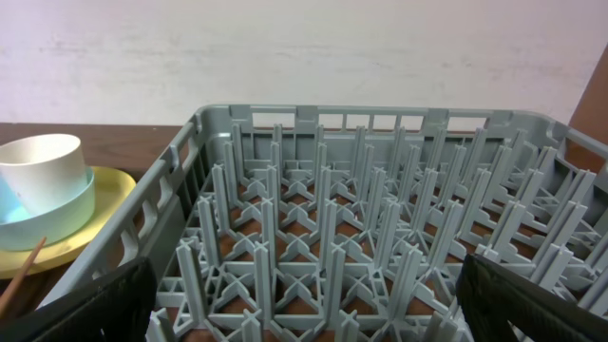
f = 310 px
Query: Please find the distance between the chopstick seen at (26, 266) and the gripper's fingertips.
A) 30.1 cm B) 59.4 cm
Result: A
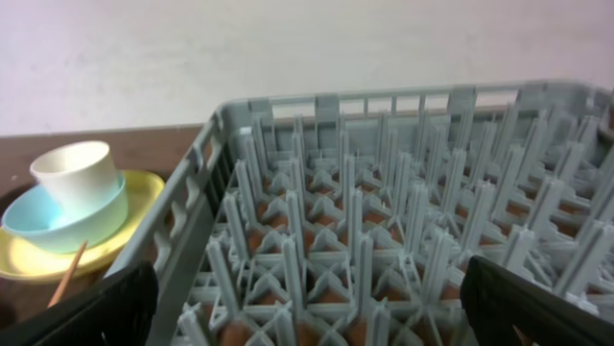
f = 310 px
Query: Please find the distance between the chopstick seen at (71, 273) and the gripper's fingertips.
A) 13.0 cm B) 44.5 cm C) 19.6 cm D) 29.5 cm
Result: D
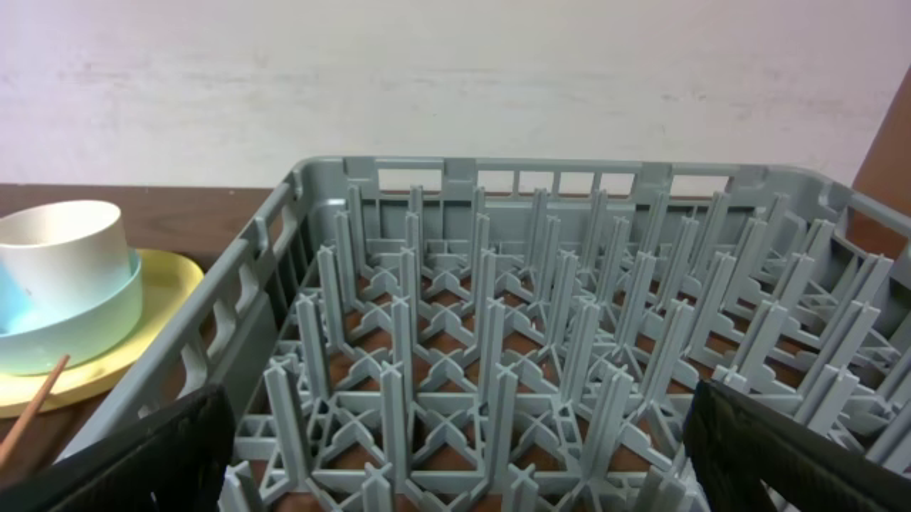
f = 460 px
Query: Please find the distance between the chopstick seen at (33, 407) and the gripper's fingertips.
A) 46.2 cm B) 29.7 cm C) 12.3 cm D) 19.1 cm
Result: B
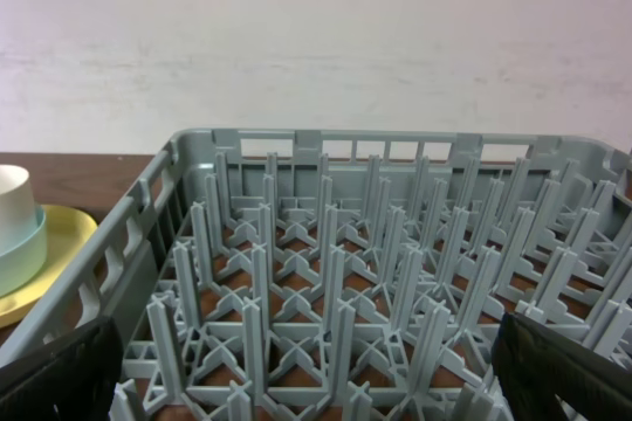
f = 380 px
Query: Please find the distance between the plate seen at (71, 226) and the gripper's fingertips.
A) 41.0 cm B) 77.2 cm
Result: A
